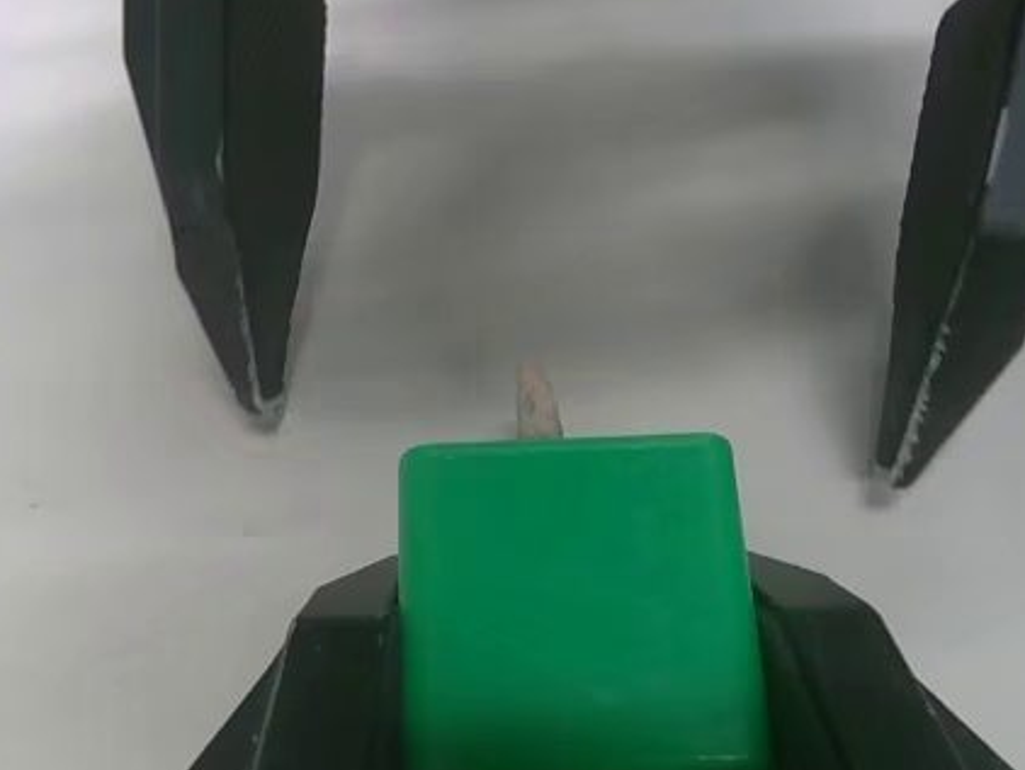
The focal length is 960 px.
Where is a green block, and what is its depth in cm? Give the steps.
Location: (581, 657)
Opposite edges: (404, 643), (753, 627)
Span in the image = sqrt((753 - 404)^2 + (643 - 627)^2) = 349 px
True span: about 2.7 cm
Distance = focal length * true span / span in the image = 960 * 2.7 / 349 = 7.4 cm
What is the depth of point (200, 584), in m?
0.11
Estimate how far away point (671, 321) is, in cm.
11.9
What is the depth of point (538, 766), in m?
0.07
